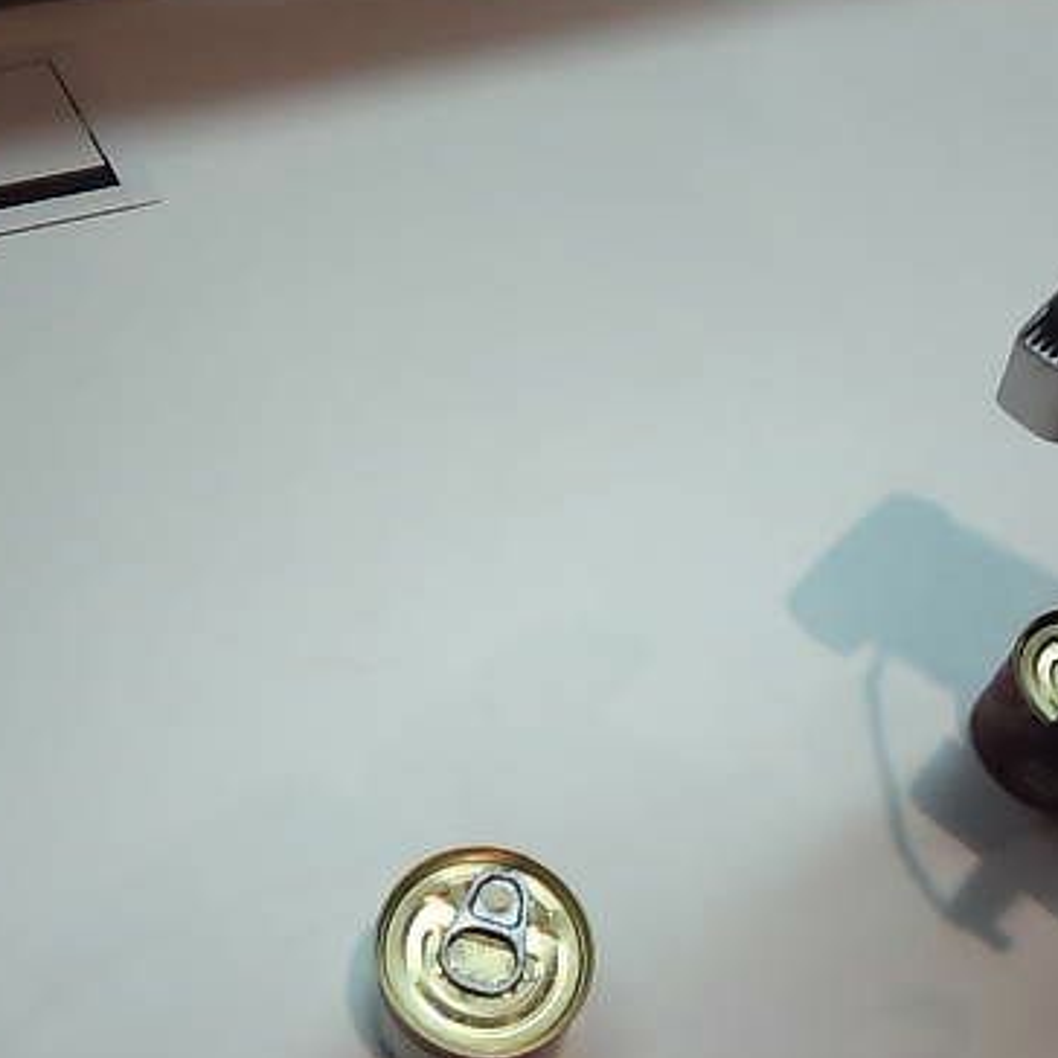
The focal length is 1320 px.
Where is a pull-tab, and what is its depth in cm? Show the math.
Location: (486, 943)
Edge pixels: (479, 995), (488, 870)
Size in the image = √((488 − 479)² + (995 − 870)²) = 125 px
True size ≈ 3.2 cm
Depth = focal length × true size / size in the image = 1320 × 3.2 / 125 = 33.8 cm
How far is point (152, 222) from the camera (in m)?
0.54
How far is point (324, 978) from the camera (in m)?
0.36
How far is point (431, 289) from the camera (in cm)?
53.2
